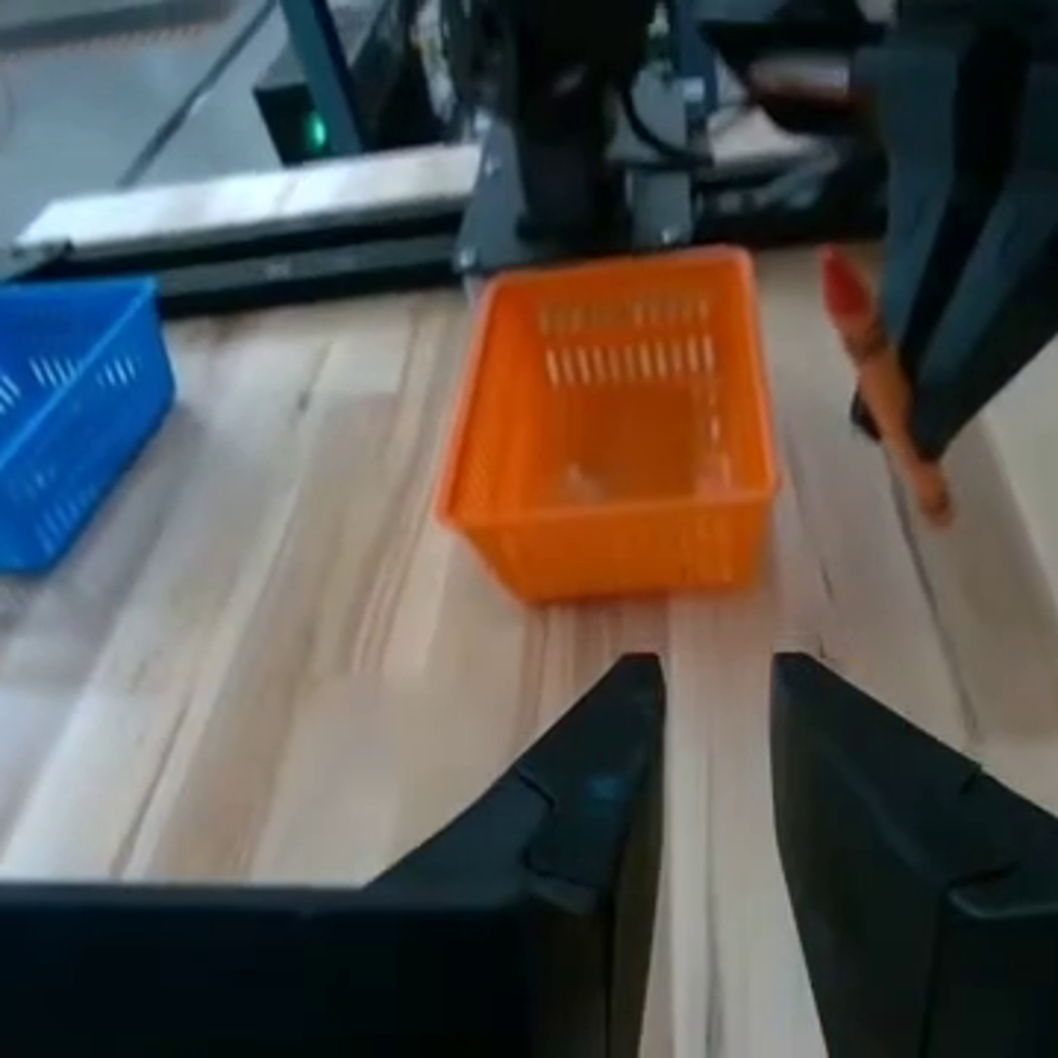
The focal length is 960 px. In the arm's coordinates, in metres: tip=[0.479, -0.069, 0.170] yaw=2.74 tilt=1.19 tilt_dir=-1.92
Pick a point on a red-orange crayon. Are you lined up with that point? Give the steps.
Red-orange crayon: pixel (844, 289)
Going straight down, the gripper lands: below the image
Error right in the image ≈ 0.028 m
Error up in the image ≈ 0.088 m
Image right, in the arm's axes = (cos(yaw), sin(yaw)) = (cos(2.74), sin(2.74)) = (-0.920, 0.391)
Image up, in the arm's axes = (-sin(yaw), cos(yaw)) = (-0.391, -0.920)
Move = error right * image right + error up * image up = 0.028 * (-0.920, 0.391) + 0.088 * (-0.391, -0.920) = (-0.060, -0.070) m
Target = tip + move = (0.479, -0.069) + (-0.060, -0.070) = (0.419, -0.139) m
Distance to move = sqrt((-0.060)^2 + (-0.070)^2) = 0.092 m
Lined up (within 0.02 m)? 0.092 >= 0.02, so no
